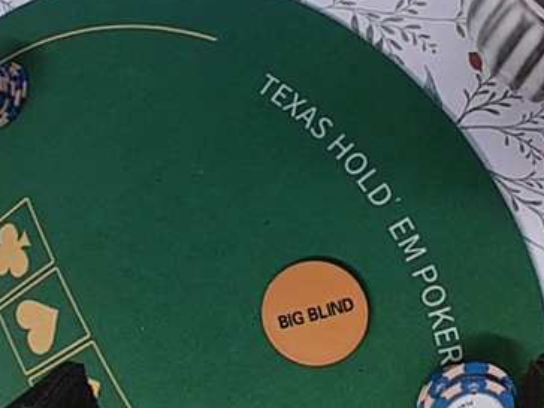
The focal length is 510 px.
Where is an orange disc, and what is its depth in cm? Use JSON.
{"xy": [314, 304], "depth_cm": 22.0}
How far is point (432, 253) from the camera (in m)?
0.220
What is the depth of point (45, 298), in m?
0.247
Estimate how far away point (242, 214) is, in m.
0.240
